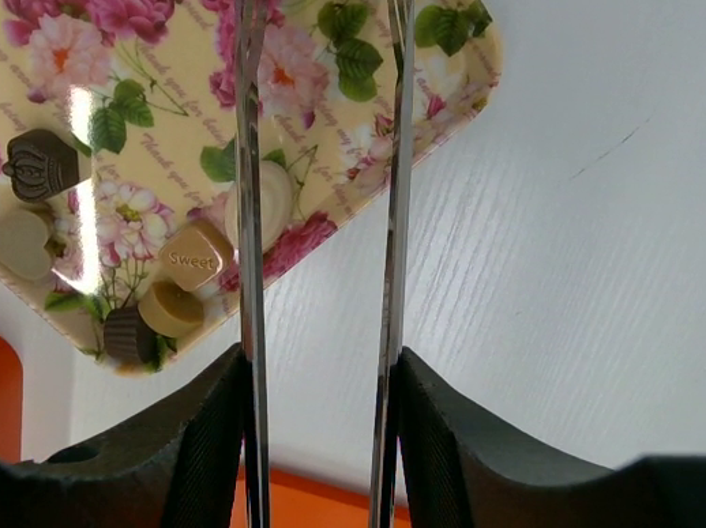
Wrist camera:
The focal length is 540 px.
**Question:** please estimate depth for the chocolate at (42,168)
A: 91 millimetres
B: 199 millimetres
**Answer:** B

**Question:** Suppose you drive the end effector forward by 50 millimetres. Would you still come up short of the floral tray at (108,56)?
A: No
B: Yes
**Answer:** B

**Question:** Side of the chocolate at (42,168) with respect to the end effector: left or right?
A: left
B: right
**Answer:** A

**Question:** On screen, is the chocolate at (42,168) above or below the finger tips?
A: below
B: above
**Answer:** B

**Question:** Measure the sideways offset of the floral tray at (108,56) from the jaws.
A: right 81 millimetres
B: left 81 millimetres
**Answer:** B

